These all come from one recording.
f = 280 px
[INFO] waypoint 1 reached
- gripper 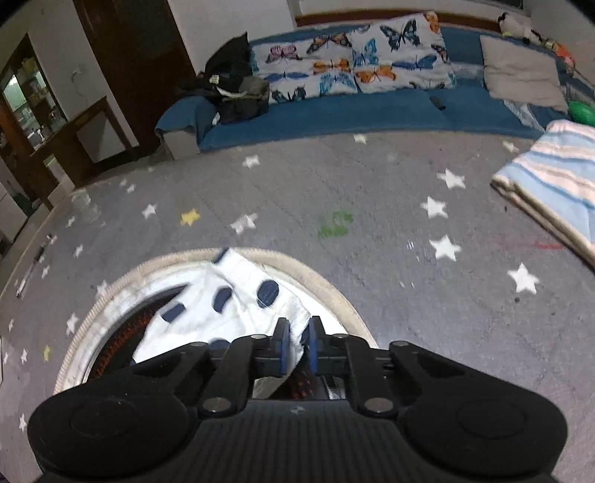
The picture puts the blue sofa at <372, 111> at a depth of 105cm.
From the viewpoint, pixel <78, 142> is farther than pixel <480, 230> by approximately 186cm.
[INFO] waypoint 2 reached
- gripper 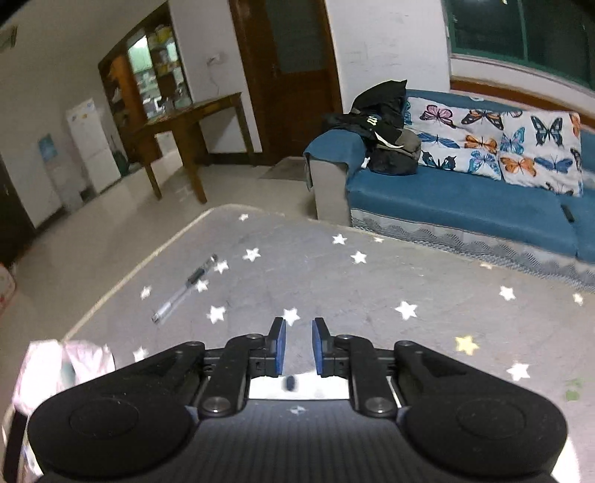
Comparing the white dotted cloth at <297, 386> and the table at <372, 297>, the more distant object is the table.
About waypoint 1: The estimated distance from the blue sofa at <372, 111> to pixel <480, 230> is 107cm.
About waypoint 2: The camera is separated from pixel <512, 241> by 86cm.
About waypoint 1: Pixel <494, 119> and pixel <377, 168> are 118cm apart.
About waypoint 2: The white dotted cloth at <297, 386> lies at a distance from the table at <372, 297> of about 14cm.
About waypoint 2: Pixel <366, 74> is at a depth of 153cm.
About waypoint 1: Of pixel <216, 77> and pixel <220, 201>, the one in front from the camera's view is pixel <220, 201>.
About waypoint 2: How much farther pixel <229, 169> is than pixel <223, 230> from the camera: 217cm.
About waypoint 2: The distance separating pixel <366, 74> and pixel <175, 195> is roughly 199cm.
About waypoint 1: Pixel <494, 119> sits 92cm from the camera.
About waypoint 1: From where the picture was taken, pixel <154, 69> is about 162cm away.
